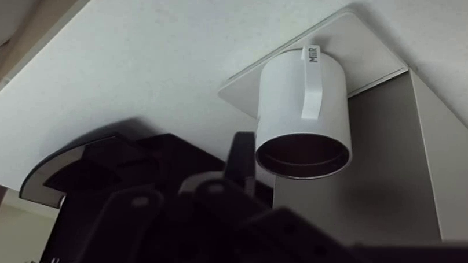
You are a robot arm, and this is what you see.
Query: Give an estimate of the overall length of the mug.
Result: I make the mug about 5.0 in.
Query: Width of the mug please.
Result: Around 3.2 in, I'd say.
